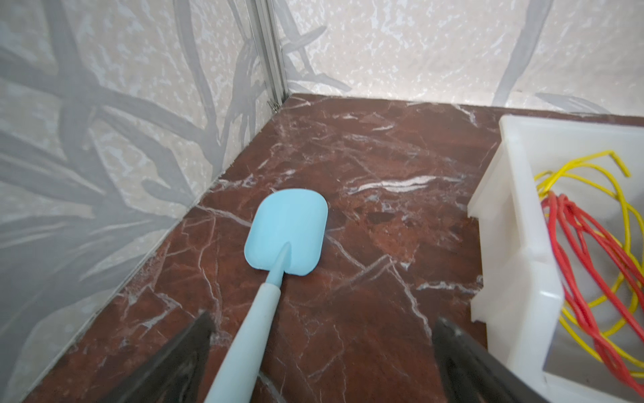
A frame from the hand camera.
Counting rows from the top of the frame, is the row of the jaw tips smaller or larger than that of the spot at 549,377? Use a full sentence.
The row number is smaller for the jaw tips.
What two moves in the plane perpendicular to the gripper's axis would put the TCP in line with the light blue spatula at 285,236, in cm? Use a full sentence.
To line the gripper up with the light blue spatula at 285,236 in its own frame, it should move 3.0 centimeters to the left and 3.2 centimeters down.
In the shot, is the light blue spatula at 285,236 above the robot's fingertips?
Yes.
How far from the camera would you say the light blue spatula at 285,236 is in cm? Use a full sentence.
The light blue spatula at 285,236 appears at a camera distance of 20.5 centimeters.
